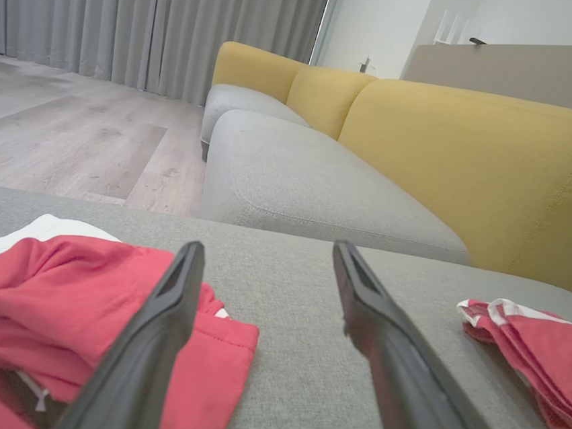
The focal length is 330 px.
Pixel [165, 29] is more remote from the camera than pixel [443, 125] by 207 cm.
The yellow backrest at [495, 157] is more remote from the camera than pixel [106, 216] by 46 cm.
Pixel [208, 54] is more remote from the camera than pixel [329, 318] by 297 cm.
The depth of pixel [318, 353] is 24 cm.
From the lens, pixel [261, 148] is about 87 cm away.
